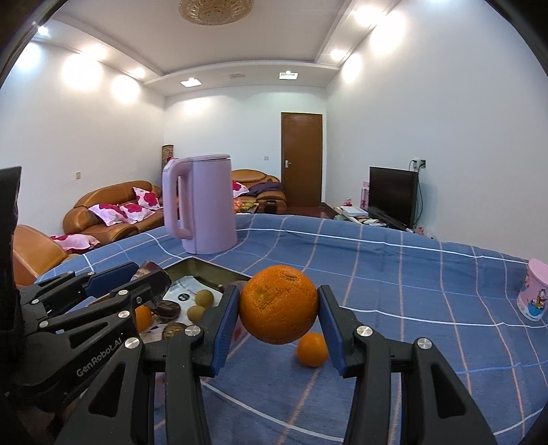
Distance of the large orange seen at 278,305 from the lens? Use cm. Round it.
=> The depth is 10cm.
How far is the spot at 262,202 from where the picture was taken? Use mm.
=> It's about 3267mm away.
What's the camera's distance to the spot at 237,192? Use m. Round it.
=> Close to 3.42m.
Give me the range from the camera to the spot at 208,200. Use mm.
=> Estimated at 418mm.
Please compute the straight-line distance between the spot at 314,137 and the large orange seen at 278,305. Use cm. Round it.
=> Approximately 457cm.
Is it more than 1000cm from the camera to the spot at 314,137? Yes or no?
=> No.
